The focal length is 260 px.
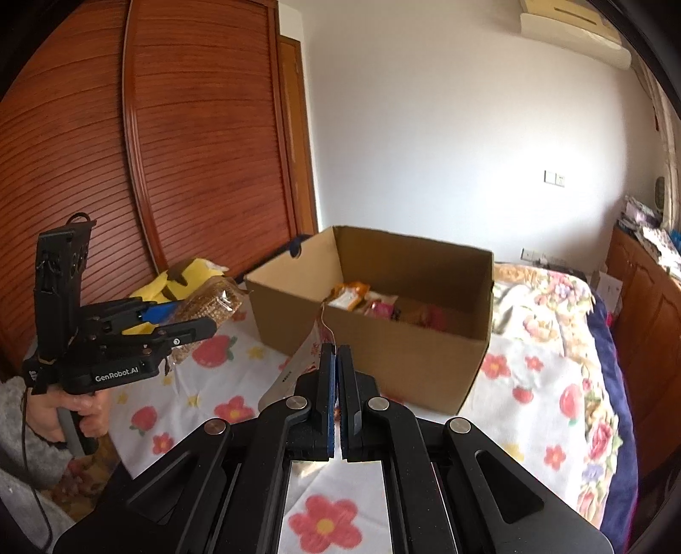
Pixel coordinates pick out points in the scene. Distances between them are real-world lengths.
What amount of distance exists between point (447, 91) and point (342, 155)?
1.00 metres

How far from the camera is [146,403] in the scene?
0.28m

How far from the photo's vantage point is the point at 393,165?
1812 millimetres

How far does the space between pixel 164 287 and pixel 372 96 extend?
1.86 m

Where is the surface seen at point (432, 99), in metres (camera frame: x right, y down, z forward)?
(0.681, -1.267, 1.399)

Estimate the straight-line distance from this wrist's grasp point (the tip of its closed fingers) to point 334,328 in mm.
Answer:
156

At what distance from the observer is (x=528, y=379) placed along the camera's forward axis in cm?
27.8

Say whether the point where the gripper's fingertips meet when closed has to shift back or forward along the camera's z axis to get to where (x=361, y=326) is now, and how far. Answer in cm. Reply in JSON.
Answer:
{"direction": "forward", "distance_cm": 13.2}

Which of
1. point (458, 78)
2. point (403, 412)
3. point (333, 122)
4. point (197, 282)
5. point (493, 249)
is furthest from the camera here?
point (333, 122)

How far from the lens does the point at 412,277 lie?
0.46 meters

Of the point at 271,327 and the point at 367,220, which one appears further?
the point at 367,220

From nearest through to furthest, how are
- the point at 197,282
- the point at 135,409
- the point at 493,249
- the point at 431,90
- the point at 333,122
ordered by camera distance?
1. the point at 135,409
2. the point at 197,282
3. the point at 431,90
4. the point at 493,249
5. the point at 333,122

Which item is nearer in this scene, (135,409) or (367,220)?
(135,409)

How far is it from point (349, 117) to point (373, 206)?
763mm

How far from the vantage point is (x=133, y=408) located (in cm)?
26.9

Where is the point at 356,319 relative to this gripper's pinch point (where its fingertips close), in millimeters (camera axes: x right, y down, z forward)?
(22, 1, 131)

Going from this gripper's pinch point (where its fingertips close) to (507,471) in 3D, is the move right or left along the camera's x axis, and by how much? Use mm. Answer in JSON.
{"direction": "right", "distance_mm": 44}

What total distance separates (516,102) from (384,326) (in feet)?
6.16

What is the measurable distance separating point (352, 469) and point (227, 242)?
36.34 inches

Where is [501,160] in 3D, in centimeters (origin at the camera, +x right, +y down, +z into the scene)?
(113.5, -82.0, 137.1)

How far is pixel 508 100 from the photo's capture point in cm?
111.9

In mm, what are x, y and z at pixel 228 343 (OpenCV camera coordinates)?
(-175, 102, 403)

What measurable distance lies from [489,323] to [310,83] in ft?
7.65

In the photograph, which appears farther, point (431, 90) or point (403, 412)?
point (431, 90)

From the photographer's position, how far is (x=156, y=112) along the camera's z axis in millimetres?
554

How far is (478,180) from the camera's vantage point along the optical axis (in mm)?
1532

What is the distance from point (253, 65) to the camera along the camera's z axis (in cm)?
79.0
